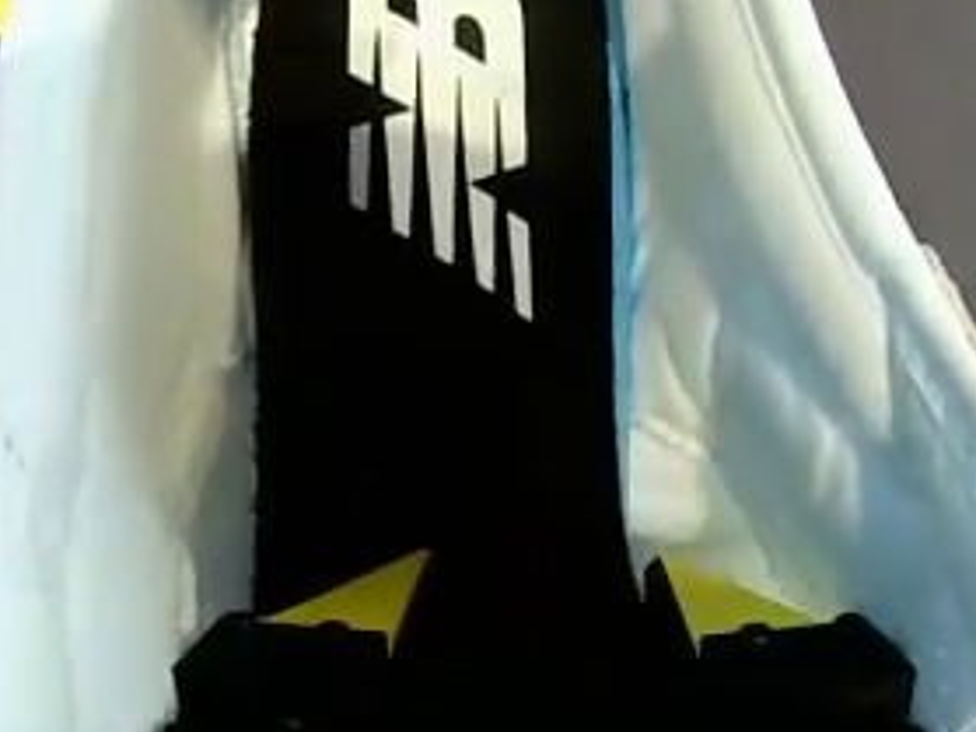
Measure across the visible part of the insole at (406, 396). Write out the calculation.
True size: about 5.5 cm
Edges: (260, 404), (613, 386)
Size in the image = sqrt((613 - 260)^2 + (404 - 386)^2) = 353 px
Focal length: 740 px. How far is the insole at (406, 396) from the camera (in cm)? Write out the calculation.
Depth = focal length * true size / size in the image = 740 * 5.5 / 353 = 11.5 cm
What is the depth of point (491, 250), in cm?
10.8
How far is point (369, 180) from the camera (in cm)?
10.6
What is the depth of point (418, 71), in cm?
10.4
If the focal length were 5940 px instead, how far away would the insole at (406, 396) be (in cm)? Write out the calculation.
Depth = focal length * true size / size in the image = 5940 * 5.5 / 353 = 92.5 cm
